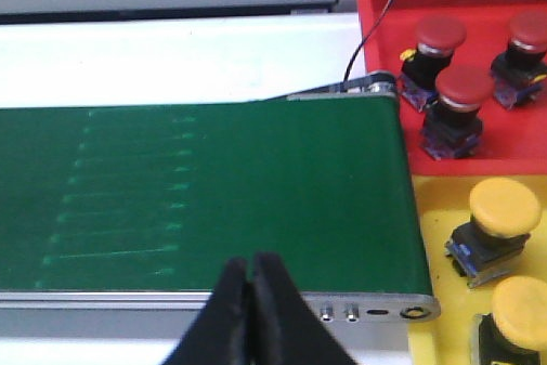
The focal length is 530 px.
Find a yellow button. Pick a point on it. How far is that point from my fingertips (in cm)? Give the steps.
Where the fingertips would meet: at (256, 297), depth ≈ 11.7 cm
Yellow button: at (533, 315), depth ≈ 26.0 cm
Forward = object depth - fingertip depth = 26.0 - 11.7 = 14.3 cm
Right of the fingertips ≈ 13.5 cm
Down from the fingertips ≈ 4.7 cm
Total distance = sqrt(forward^2 + right^2 + down^2) = sqrt(14.3^2 + 13.5^2 + 4.7^2) = 20.2 cm
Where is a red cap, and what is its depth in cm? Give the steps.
Pixel: (439, 31)
Edges: (416, 33), (466, 33)
Size in the image = 466 - 416 = 50 px
True size ≈ 3.5 cm
Distance = focal length * true size / size in the image = 530 * 3.5 / 50 = 37.1 cm
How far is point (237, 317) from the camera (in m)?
0.088
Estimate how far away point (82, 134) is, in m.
0.378
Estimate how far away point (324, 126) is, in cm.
36.1
